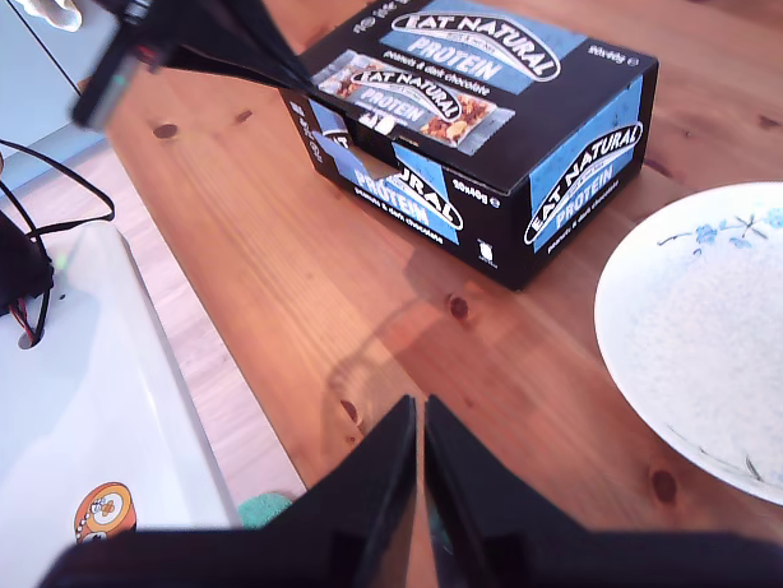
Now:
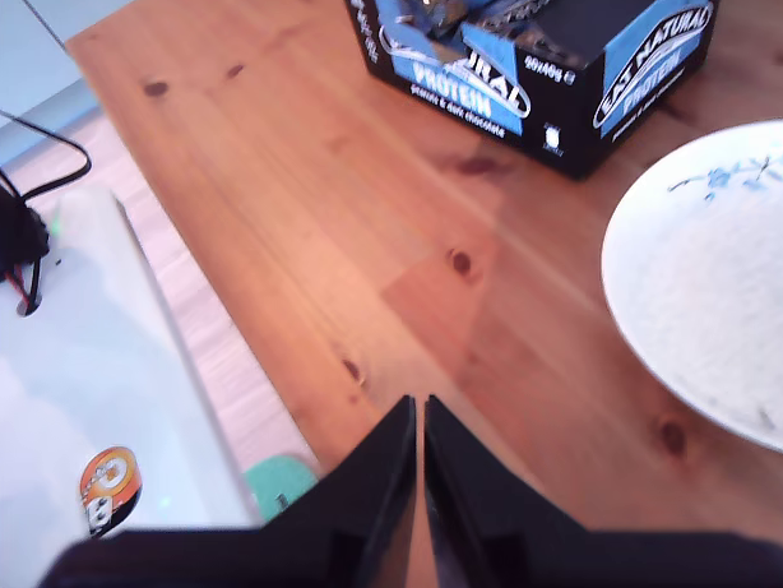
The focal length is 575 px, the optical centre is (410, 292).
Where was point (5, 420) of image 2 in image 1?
[2, 452]
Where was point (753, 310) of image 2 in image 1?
[740, 362]
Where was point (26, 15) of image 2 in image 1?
[36, 51]
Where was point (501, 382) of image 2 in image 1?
[496, 426]
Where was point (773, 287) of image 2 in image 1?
[759, 341]
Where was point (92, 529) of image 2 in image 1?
hidden
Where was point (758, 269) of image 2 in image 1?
[744, 323]
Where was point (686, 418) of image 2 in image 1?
[677, 468]
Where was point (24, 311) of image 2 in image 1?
[27, 345]
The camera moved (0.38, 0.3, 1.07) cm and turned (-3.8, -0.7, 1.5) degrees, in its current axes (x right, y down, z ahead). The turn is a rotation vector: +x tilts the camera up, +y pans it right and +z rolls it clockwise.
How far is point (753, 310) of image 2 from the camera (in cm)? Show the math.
Match in image 1: (740, 362)
Lens distortion: small
Corrected for the turn = (740, 362) rotated by (3.8, 0.7, -1.5) degrees = (749, 315)
Shift in y = 315 − 310 = 5 px, too small to triangulate
Depth ≈ 30.3 cm
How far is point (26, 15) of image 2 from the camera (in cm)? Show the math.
Match in image 1: (36, 51)
Lens distortion: small
Corrected for the turn = (36, 51) rotated by (3.8, 0.7, -1.5) degrees = (28, 17)
Shift in x = 28 − 26 = 2 px, too small to triangulate
Depth ≈ 184.4 cm
